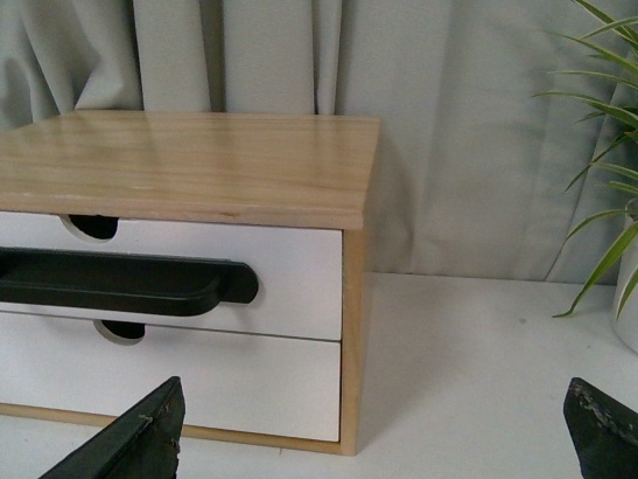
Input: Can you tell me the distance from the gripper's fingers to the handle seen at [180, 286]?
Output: 200 mm.
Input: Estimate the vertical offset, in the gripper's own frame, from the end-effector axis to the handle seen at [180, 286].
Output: 70 mm down.
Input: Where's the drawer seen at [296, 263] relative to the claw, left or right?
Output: Left.
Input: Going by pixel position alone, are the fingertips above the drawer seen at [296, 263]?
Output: No.
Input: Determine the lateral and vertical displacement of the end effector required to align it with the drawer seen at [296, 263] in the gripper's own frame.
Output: 27 mm left, then 58 mm down.
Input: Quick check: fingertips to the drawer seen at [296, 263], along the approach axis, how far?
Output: 170 mm.
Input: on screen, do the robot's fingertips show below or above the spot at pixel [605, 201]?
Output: Below.
